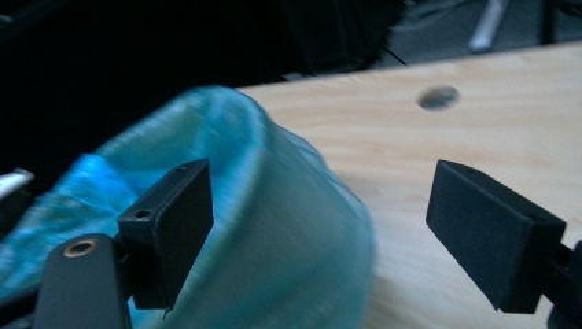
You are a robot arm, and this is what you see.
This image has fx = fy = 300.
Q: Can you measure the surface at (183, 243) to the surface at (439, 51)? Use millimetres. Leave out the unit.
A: 1737
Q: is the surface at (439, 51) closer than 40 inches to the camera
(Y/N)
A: N.
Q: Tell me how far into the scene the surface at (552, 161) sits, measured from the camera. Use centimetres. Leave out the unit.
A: 27.2
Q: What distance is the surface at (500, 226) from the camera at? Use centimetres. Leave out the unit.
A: 7.0
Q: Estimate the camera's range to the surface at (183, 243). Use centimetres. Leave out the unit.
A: 7.7
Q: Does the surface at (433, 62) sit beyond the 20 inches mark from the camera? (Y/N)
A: Y.
